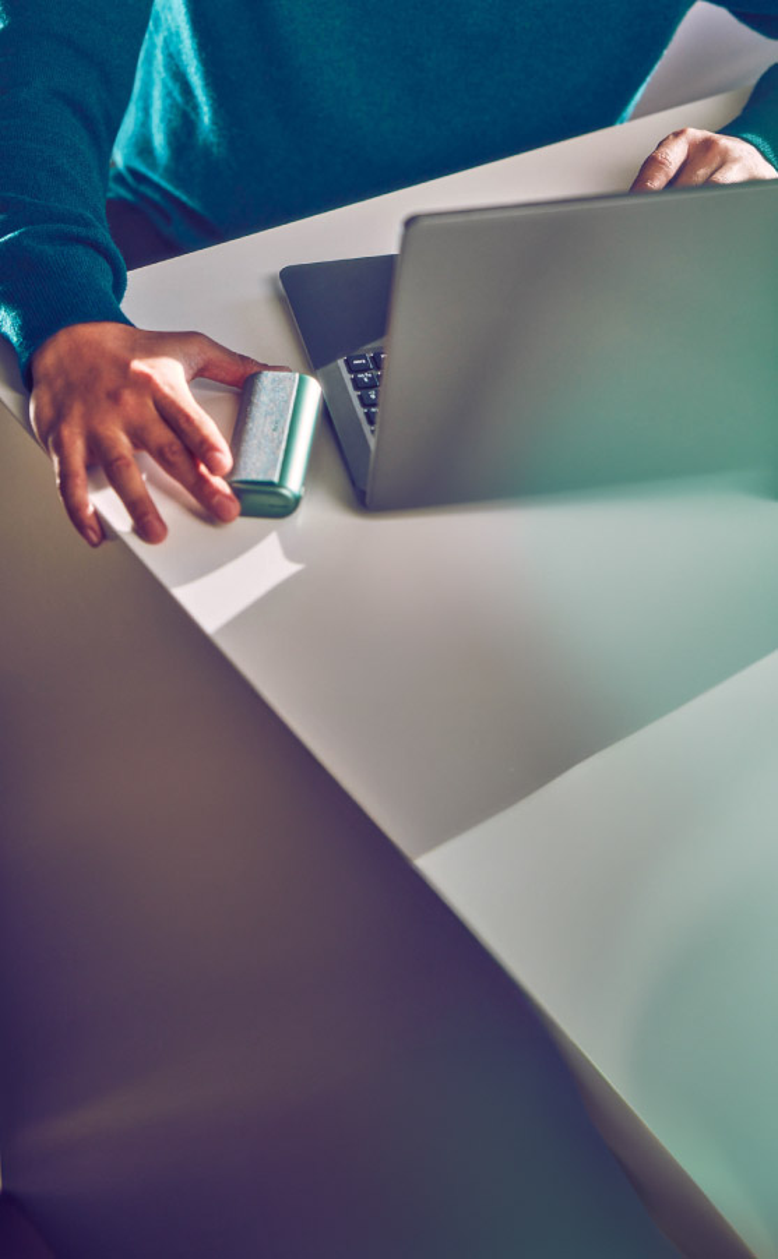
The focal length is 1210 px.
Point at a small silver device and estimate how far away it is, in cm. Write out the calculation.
Pixel: (273, 441)
Endpoints: (260, 515), (285, 371)
Apparent size = sqrt((285 - 260)^2 + (515 - 371)^2) = 146 px
Physical size: about 9.0 cm
Depth = focal length * physical size / apparent size = 1210 * 9.0 / 146 = 74.6 cm
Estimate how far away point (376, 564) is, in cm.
73.6
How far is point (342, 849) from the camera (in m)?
0.807
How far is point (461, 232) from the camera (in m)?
0.585
